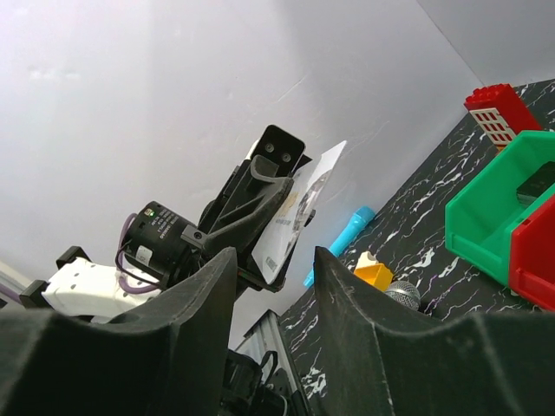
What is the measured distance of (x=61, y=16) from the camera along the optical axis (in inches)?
25.97

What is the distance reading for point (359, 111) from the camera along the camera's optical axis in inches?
30.57

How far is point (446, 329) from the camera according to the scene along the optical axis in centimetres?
3.9

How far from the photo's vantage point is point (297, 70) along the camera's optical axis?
740mm

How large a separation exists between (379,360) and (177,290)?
61 millimetres

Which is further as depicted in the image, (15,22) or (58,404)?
(15,22)

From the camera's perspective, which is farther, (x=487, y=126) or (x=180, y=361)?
(x=487, y=126)

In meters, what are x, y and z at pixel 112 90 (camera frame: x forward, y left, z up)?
(0.700, 0.344, 0.251)

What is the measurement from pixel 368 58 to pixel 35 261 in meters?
0.873

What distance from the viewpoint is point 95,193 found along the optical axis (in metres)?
0.738

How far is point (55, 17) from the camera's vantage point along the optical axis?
0.659m

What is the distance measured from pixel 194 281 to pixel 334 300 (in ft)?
0.137

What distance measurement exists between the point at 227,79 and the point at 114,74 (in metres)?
0.230

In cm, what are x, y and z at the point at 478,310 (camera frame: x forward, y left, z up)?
(41.2, -24.5, -12.2)

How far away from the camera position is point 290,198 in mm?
156

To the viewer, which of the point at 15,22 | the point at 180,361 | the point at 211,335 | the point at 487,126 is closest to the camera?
the point at 180,361

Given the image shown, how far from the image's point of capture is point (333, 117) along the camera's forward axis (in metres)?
0.772
